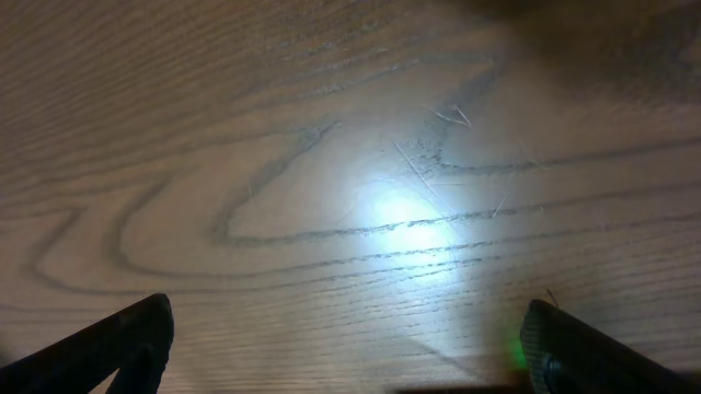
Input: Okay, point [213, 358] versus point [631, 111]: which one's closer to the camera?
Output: point [631, 111]
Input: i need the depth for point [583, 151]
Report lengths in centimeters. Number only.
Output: 15.8
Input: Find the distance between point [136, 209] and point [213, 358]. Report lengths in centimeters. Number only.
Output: 13.4
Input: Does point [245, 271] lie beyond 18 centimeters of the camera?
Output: yes
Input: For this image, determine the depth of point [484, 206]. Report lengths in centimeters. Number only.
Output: 17.9
